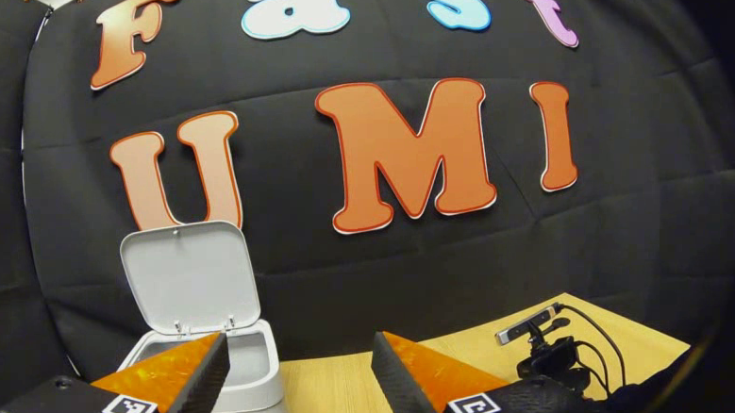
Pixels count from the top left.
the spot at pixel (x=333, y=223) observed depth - 619 millimeters
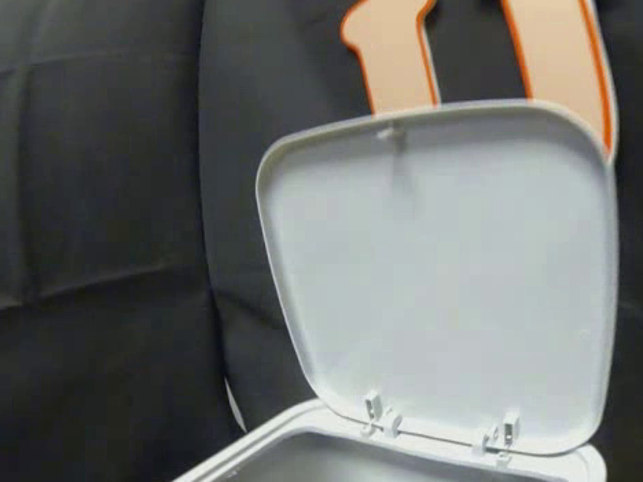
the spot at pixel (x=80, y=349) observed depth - 606 millimeters
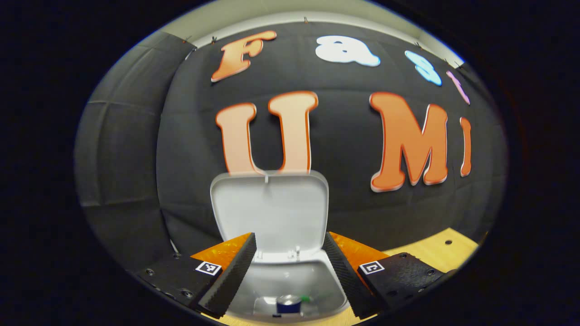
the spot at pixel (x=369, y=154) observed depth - 371 millimeters
